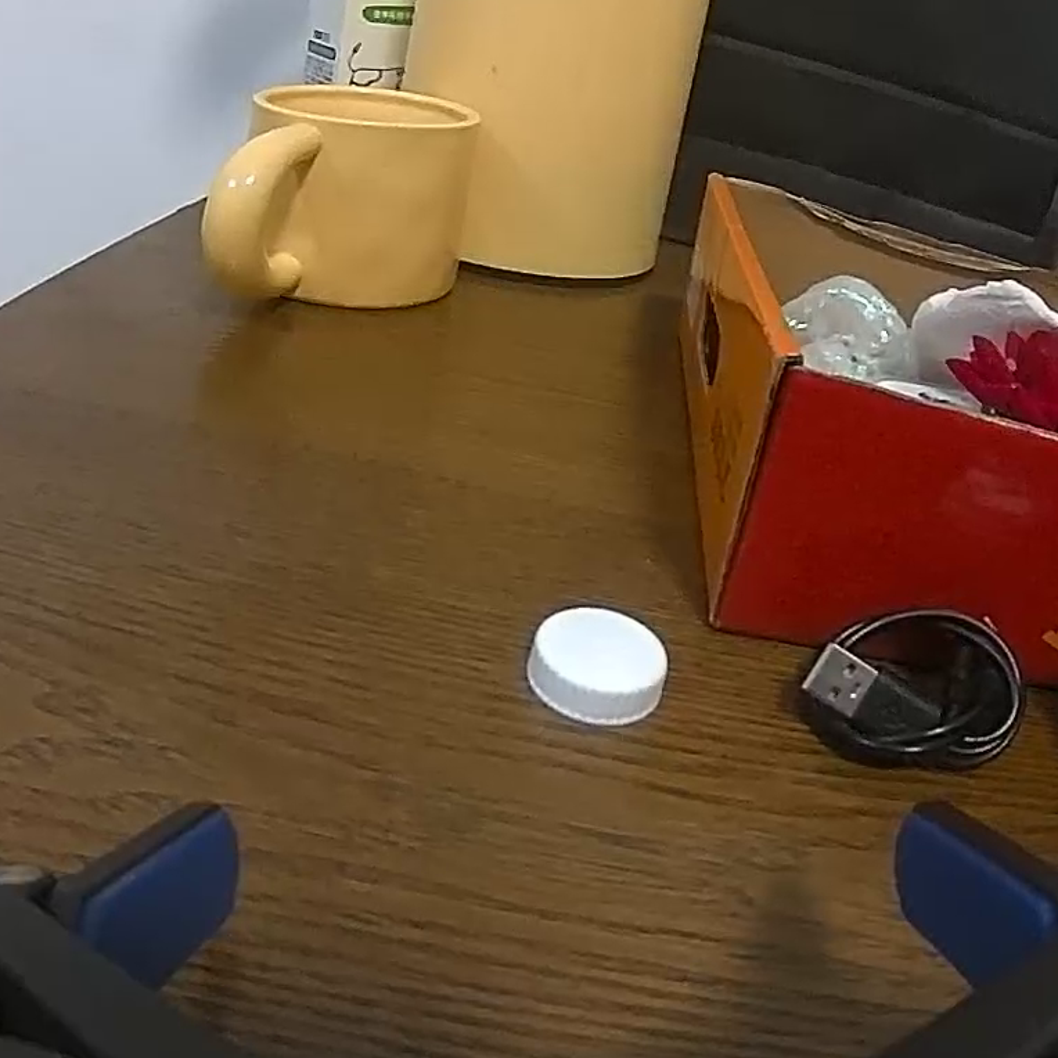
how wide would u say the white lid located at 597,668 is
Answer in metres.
Approximately 0.029 m.
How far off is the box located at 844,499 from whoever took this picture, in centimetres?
Close to 23.0 cm.
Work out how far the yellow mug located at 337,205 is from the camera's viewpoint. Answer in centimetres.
37.6 cm, roughly.
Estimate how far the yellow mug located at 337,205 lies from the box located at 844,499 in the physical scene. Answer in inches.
It's about 9.6 in.
